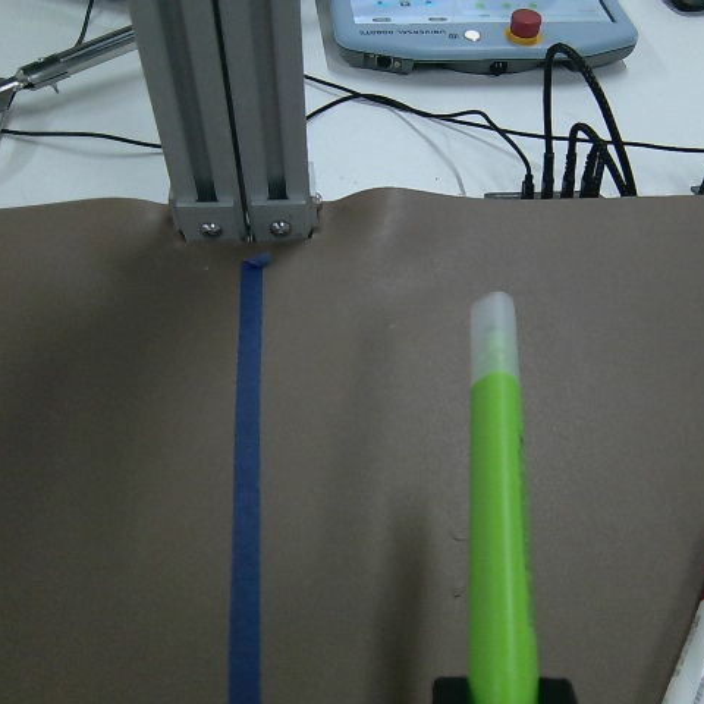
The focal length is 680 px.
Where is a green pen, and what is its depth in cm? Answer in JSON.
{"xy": [503, 644], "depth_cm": 14.0}
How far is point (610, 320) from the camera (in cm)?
33.2
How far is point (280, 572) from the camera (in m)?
0.241
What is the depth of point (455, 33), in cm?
64.0
